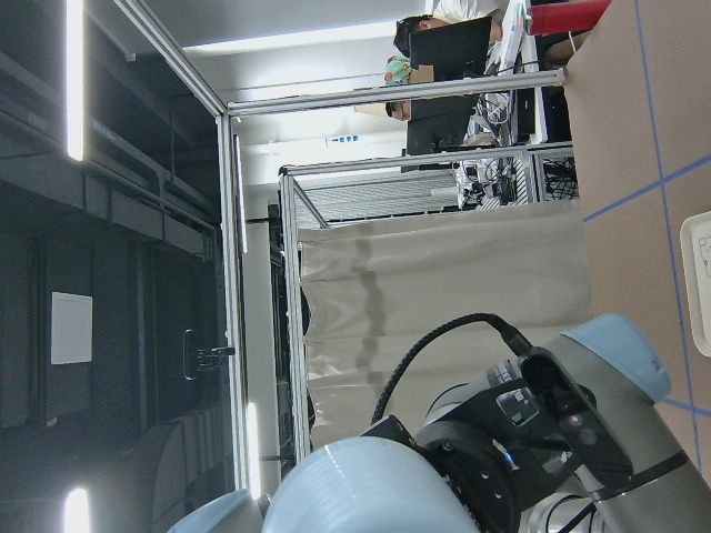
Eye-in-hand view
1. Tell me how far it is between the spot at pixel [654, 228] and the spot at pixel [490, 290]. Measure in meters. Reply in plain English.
The 3D distance between the spot at pixel [654, 228] and the spot at pixel [490, 290] comes to 0.956 m.
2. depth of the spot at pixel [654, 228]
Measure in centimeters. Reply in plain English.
From where the picture was taken, the spot at pixel [654, 228] is about 95.7 cm away.
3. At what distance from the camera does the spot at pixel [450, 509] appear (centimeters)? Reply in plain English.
Along the camera's viewing axis, the spot at pixel [450, 509] is 20.5 cm out.
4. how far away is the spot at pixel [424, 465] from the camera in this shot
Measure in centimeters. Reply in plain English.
The spot at pixel [424, 465] sits 23.9 cm from the camera.
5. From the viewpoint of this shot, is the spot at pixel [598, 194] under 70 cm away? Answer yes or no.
no
